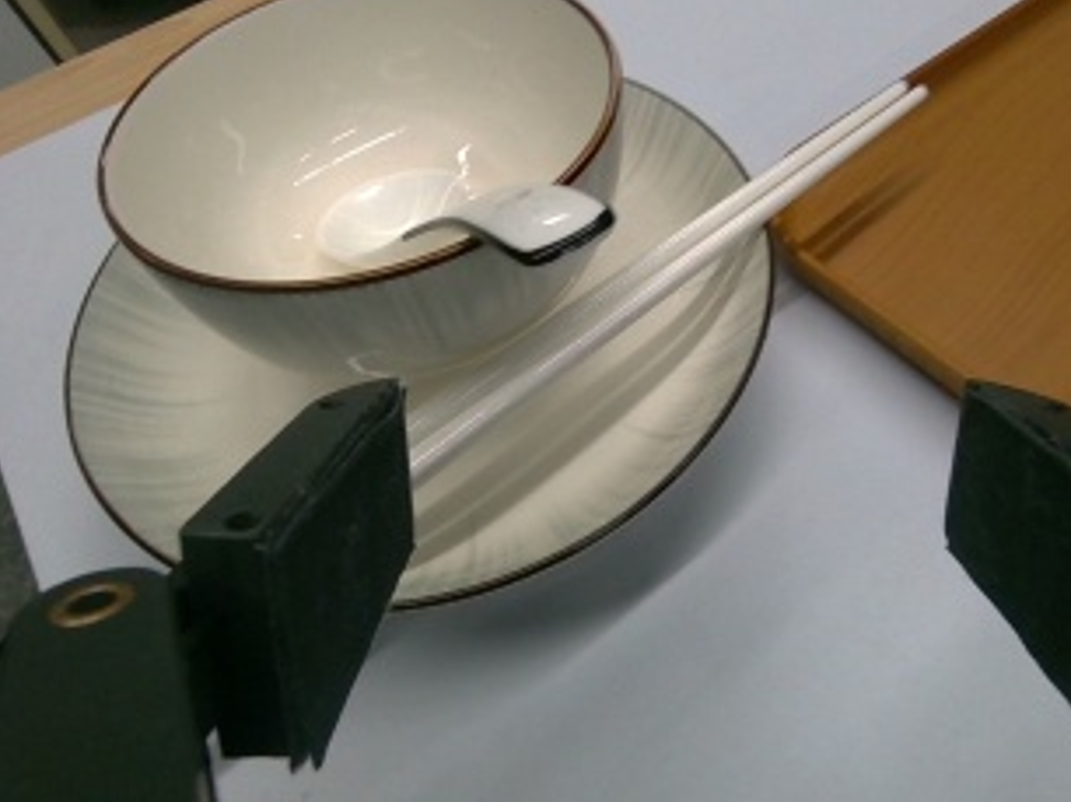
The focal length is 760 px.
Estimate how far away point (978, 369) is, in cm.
19.3
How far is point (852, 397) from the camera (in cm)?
19.6
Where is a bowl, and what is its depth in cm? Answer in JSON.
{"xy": [411, 89], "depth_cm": 19.7}
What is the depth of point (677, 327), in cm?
20.0
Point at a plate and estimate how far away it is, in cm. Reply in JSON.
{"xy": [183, 404], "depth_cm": 19.7}
